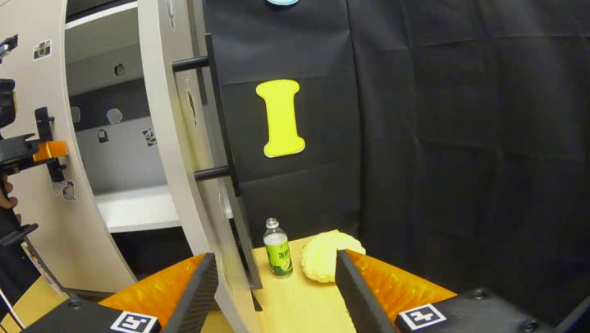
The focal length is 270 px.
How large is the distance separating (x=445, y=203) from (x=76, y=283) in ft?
3.10

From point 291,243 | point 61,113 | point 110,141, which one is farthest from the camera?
point 291,243

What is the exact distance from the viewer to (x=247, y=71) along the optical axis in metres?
0.68

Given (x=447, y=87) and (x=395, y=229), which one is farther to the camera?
(x=395, y=229)

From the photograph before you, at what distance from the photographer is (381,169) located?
0.86 meters

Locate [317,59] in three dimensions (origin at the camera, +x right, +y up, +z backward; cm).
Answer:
(7.4, 36.5, -73.8)

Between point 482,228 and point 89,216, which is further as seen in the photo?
point 482,228

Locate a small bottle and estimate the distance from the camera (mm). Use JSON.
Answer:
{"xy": [276, 248], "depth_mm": 559}

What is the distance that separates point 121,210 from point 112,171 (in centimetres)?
17.0

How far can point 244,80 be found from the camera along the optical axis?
0.68 metres

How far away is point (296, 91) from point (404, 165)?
43.3 cm

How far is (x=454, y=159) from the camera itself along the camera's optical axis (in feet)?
2.12

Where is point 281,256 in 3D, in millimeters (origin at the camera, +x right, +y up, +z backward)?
(-26, -233, -570)

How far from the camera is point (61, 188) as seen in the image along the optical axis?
29.9 cm

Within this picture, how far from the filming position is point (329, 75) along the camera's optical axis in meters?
0.76

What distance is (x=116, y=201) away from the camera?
46.4cm

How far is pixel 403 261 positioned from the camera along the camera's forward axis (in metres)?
0.88

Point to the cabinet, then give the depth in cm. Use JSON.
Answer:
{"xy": [112, 81], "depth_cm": 48.2}

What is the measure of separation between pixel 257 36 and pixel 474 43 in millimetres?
610
